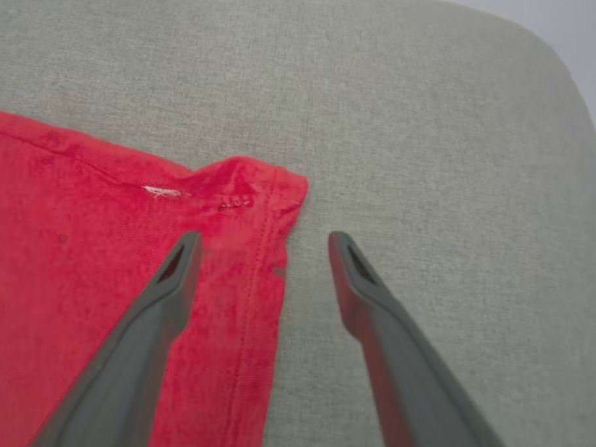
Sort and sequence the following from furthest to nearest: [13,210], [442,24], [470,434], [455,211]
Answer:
1. [442,24]
2. [455,211]
3. [13,210]
4. [470,434]

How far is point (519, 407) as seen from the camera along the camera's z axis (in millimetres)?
176

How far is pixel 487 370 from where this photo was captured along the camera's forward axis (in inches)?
6.99

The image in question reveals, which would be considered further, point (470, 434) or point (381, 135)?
point (381, 135)

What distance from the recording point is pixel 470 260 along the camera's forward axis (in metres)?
0.198

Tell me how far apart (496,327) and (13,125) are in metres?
0.296

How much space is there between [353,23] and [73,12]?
0.714 feet

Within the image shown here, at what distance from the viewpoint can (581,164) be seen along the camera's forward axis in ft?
0.841

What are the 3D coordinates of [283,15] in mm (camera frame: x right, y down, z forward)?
(-12, -167, 252)

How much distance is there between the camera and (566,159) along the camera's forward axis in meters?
0.254

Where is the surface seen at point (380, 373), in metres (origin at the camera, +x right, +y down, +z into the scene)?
(0.018, 0.033, 0.072)

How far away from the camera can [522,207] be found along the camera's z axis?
0.223m

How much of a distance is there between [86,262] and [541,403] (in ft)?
0.818

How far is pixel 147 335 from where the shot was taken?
67 mm

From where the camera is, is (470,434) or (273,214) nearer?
(470,434)

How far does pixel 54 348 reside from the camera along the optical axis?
13.4cm

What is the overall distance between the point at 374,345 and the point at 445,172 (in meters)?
0.173

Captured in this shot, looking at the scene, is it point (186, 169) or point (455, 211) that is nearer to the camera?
point (186, 169)

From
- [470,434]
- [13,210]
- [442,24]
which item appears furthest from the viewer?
[442,24]

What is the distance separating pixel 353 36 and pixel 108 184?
21.6cm

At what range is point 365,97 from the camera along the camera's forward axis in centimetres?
22.9

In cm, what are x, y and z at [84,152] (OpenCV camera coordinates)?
(-11.7, -3.9, 16.1)

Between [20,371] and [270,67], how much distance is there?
22.9cm
